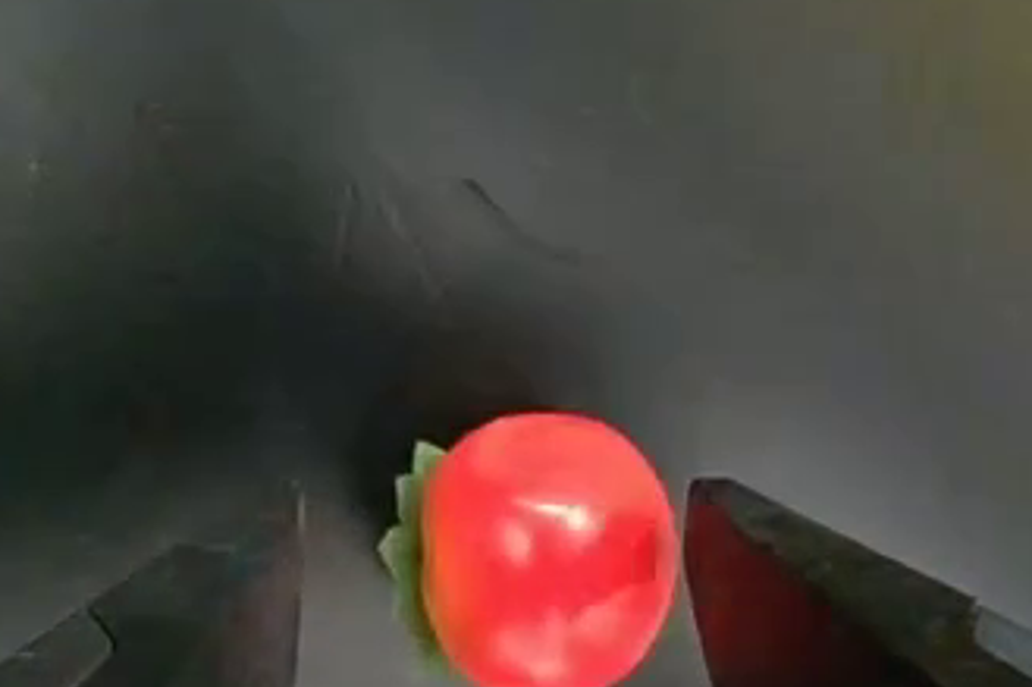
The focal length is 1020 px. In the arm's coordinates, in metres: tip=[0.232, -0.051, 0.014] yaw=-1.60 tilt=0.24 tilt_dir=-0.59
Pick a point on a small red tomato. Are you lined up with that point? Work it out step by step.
Small red tomato: at (550, 553)
Spot straight below the gripper: (521, 532)
Gap right in the image: about 0.002 m
Gap up in the image: about -0.001 m
Image right, in the arm's axes = (cos(yaw), sin(yaw)) = (cos(-1.60), sin(-1.60)) = (-0.029, -1.000)
Image up, in the arm's axes = (-sin(yaw), cos(yaw)) = (1.000, -0.029)
Move = gap right * image right + gap up * image up = 0.002 * (-0.029, -1.000) + (-0.001) * (1.000, -0.029) = (-0.001, -0.002) m
Target = tip + move = (0.232, -0.051) + (-0.001, -0.002) = (0.231, -0.053) m
Length of the move = sqrt((-0.001)^2 + (-0.002)^2) = 0.002 m
Lined up (within 0.02 m)? 0.002 < 0.02, so yes
